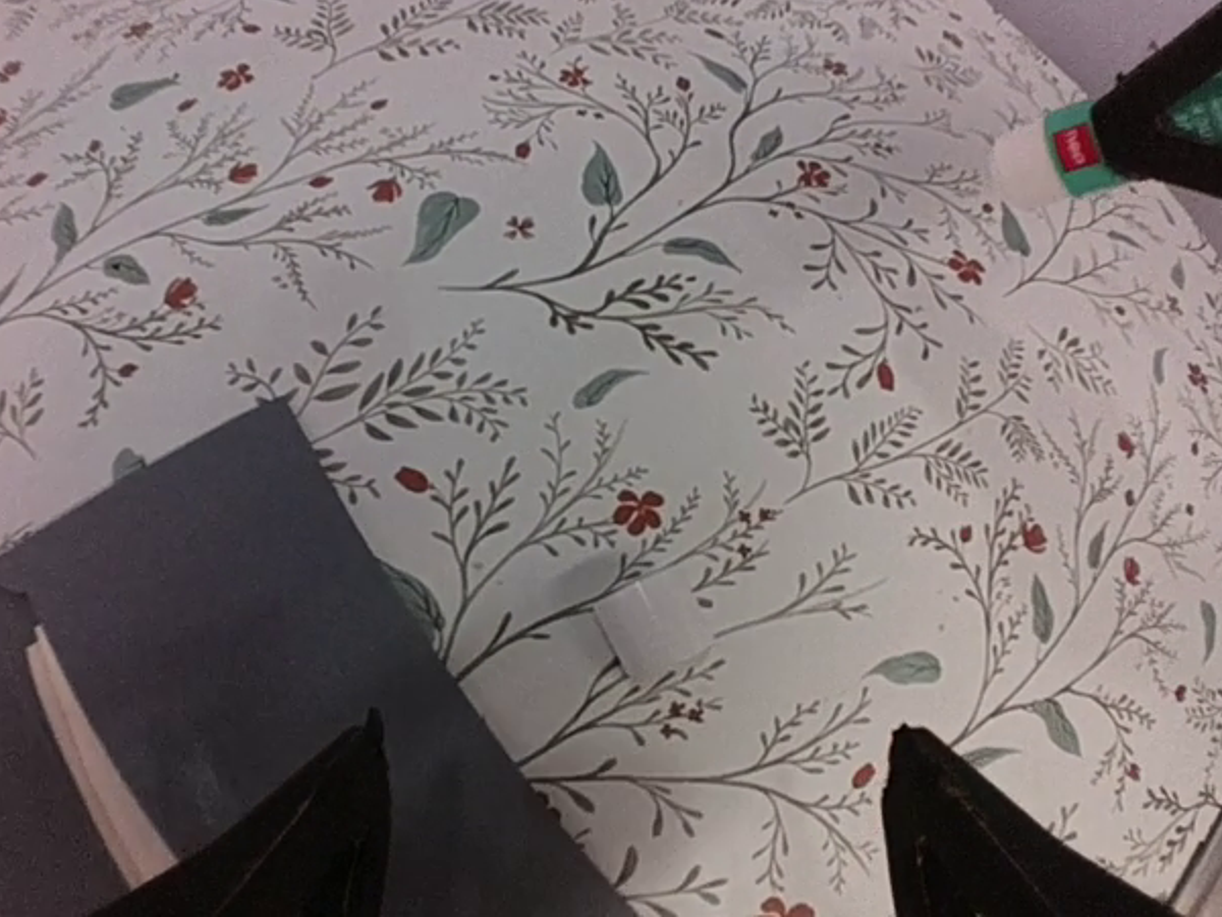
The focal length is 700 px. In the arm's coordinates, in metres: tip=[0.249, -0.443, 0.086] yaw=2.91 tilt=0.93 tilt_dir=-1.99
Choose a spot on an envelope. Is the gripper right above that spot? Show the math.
Envelope: pixel (204, 620)
Spot straight below the gripper: (567, 758)
Offset right in the picture ≈ -0.094 m
Offset up in the picture ≈ 0.025 m
Picture right, in the arm's axes = (cos(yaw), sin(yaw)) = (cos(2.91), sin(2.91)) = (-0.973, 0.230)
Picture up, in the arm's axes = (-sin(yaw), cos(yaw)) = (-0.230, -0.973)
Move = offset right · picture right + offset up · picture up = -0.094 · (-0.973, 0.230) + 0.025 · (-0.230, -0.973) = (0.086, -0.046) m
New position = tip + move = (0.249, -0.443) + (0.086, -0.046) = (0.335, -0.489) m
Distance to move = √(0.086² + (-0.046)²) = 0.098 m
Lined up (within 0.02 m)? 0.098 ≥ 0.02, so no
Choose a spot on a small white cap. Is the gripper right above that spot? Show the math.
Small white cap: pixel (1029, 182)
Spot straight below the gripper: (567, 758)
Offset right in the picture ≈ 0.094 m
Offset up in the picture ≈ 0.123 m
Picture right, in the arm's axes = (cos(yaw), sin(yaw)) = (cos(2.91), sin(2.91)) = (-0.973, 0.230)
Picture up, in the arm's axes = (-sin(yaw), cos(yaw)) = (-0.230, -0.973)
Move = offset right · picture right + offset up · picture up = 0.094 · (-0.973, 0.230) + 0.123 · (-0.230, -0.973) = (-0.120, -0.098) m
New position = tip + move = (0.249, -0.443) + (-0.120, -0.098) = (0.129, -0.541) m
Distance to move = √((-0.120)² + (-0.098)²) = 0.155 m
Lined up (within 0.02 m)? 0.155 ≥ 0.02, so no
